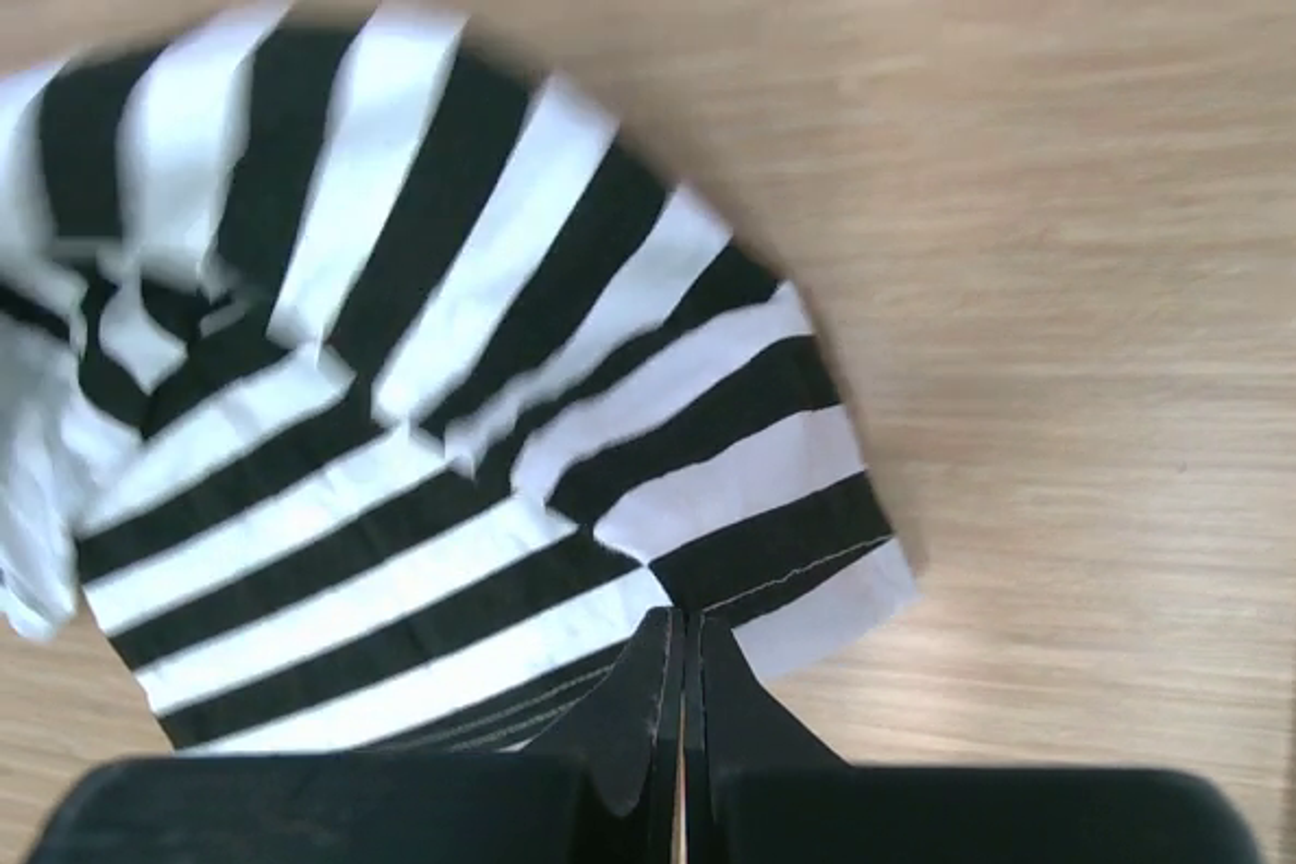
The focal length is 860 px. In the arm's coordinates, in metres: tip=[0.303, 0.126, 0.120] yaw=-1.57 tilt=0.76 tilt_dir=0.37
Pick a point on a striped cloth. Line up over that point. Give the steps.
Striped cloth: at (396, 393)
Where the gripper would land: (792, 539)
Offset right in the picture ≈ -0.127 m
Offset up in the picture ≈ 0.036 m
Picture right, in the arm's axes = (cos(yaw), sin(yaw)) = (cos(-1.57), sin(-1.57)) = (0.001, -1.000)
Picture up, in the arm's axes = (-sin(yaw), cos(yaw)) = (1.000, 0.001)
Move = offset right * picture right + offset up * picture up = -0.127 * (0.001, -1.000) + 0.036 * (1.000, 0.001) = (0.036, 0.127) m
Target = tip + move = (0.303, 0.126) + (0.036, 0.127) = (0.339, 0.253) m
Length of the move = sqrt(0.036^2 + 0.127^2) = 0.132 m
Lined up before the move (within 0.02 m)? 0.132 >= 0.02, so no
